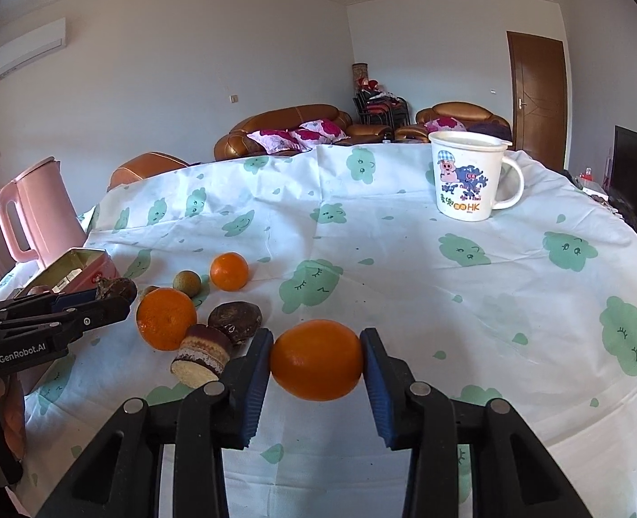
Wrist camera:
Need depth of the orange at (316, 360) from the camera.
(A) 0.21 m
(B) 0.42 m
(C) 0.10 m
(C) 0.10 m
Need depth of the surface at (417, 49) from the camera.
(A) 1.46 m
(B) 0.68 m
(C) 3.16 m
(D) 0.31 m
(C) 3.16 m
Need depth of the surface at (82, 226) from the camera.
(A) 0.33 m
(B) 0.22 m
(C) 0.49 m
(C) 0.49 m
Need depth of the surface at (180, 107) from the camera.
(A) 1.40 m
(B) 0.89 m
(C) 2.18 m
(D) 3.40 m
(C) 2.18 m
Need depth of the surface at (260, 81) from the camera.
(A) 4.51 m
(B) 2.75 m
(B) 2.75 m
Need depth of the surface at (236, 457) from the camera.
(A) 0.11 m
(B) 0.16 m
(A) 0.11 m
